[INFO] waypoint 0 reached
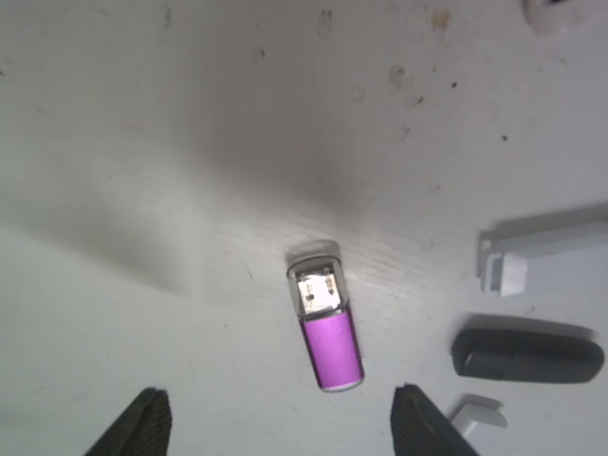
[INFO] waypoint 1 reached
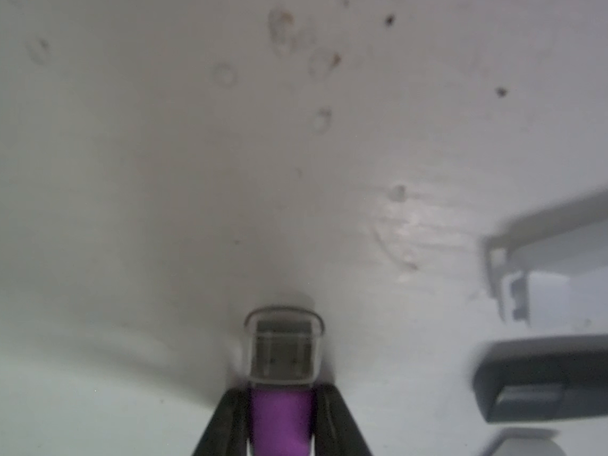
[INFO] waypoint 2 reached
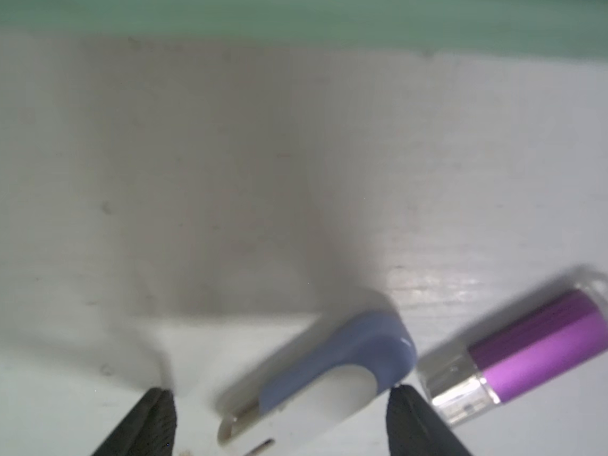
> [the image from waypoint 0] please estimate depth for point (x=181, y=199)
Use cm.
9.9
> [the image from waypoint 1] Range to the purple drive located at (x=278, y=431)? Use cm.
8.9
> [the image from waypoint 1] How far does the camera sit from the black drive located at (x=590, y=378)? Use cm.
9.0
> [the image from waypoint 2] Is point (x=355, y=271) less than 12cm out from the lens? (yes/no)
yes
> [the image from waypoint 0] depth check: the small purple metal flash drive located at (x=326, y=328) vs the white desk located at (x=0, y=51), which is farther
small purple metal flash drive
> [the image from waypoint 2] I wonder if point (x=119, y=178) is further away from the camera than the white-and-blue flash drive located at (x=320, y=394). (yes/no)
no
